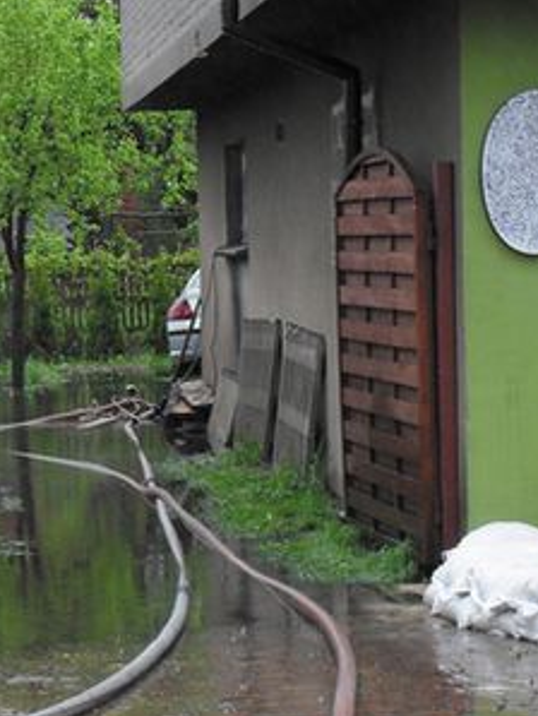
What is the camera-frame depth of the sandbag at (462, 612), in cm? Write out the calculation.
Edges: (436, 600), (483, 626)
True size across the line of sight ≈ 26.6 cm
Size in the image = √((483 − 436)² + (626 − 600)²) = 54 px
Focal length ≈ 2090 px
Depth = focal length × true size ÷ size in the image = 2090 × 26.6 ÷ 54 = 1029.5 cm
